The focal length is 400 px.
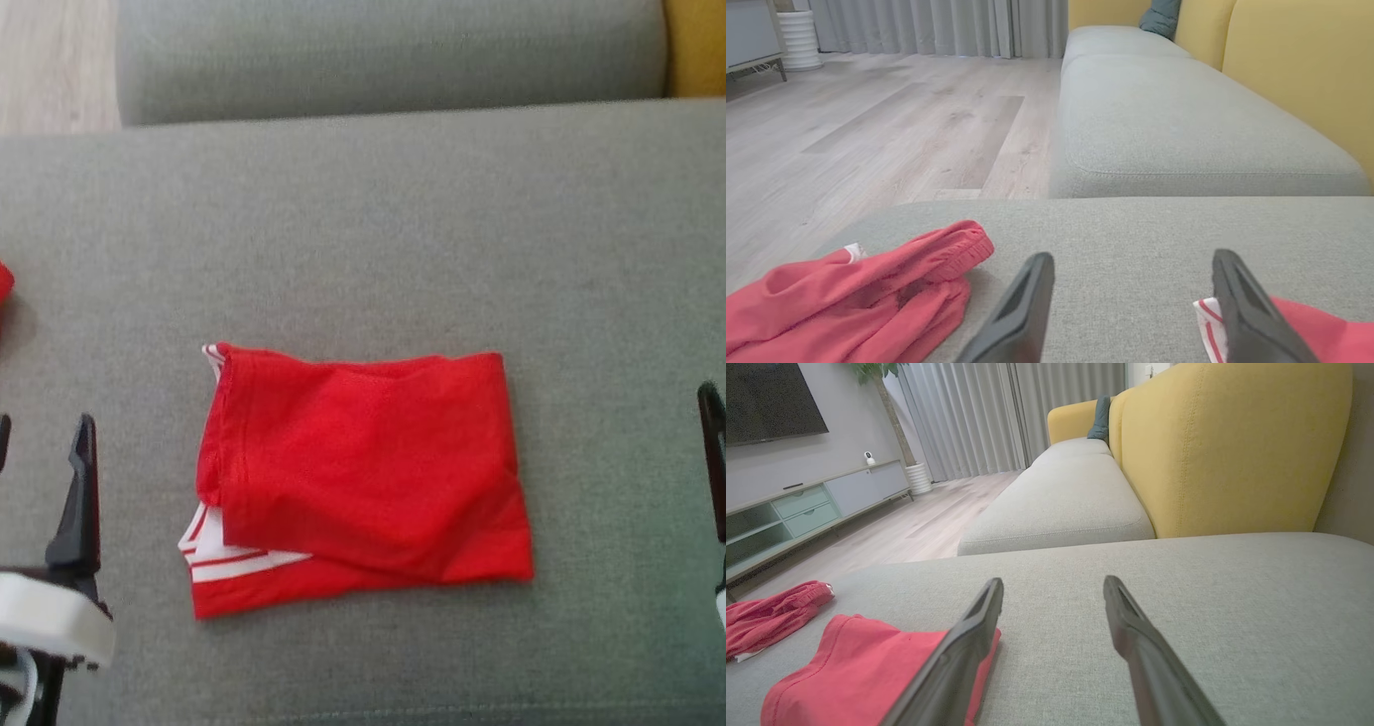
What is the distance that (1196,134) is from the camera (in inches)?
27.84

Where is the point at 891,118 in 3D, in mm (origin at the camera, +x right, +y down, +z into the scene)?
(-729, -287, 2104)

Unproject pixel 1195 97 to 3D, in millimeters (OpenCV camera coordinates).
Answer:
(335, -196, 913)

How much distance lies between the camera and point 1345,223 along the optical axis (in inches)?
14.71

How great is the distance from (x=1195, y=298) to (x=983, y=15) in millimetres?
3758

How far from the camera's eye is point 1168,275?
31.7 cm

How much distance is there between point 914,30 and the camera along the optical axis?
3.79 meters

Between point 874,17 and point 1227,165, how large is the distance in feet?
12.48

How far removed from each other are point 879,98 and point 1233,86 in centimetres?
195.6

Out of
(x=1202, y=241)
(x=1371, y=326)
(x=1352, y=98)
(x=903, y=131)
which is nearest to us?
(x=1371, y=326)

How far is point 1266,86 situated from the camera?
1144mm

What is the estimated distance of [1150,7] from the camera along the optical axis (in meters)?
2.60

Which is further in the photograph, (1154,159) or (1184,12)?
(1184,12)

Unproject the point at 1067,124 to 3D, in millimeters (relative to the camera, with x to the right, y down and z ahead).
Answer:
(41, -118, 866)

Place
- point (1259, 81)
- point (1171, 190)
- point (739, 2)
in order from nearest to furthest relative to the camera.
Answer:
1. point (1171, 190)
2. point (1259, 81)
3. point (739, 2)

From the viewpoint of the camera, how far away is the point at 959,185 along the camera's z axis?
140.1 cm

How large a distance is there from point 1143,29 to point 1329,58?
5.612ft

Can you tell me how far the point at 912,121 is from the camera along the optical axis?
205.5 centimetres

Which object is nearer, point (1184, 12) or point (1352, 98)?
point (1352, 98)

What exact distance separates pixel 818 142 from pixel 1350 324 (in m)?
1.97

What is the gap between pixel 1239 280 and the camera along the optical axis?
8.4 cm

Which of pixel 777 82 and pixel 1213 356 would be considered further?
pixel 777 82

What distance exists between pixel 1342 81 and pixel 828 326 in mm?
960
